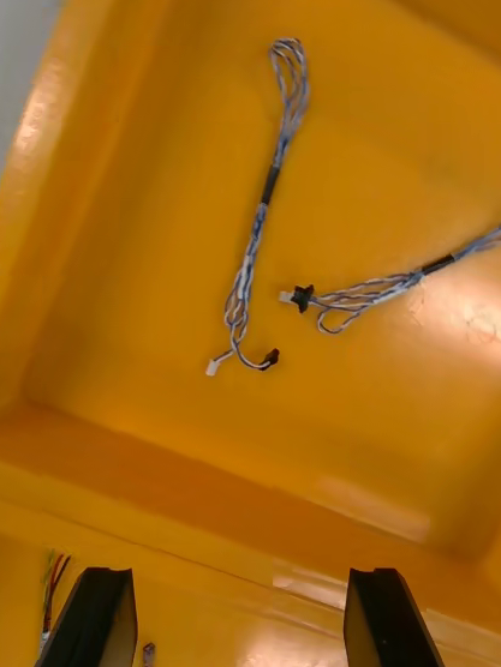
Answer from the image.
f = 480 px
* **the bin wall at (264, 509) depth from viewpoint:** 24.9 cm
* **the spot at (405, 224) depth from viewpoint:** 26.3 cm
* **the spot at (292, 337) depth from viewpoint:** 26.3 cm
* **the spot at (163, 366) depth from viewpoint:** 25.7 cm
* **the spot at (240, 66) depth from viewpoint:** 24.2 cm
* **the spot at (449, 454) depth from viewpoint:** 28.6 cm
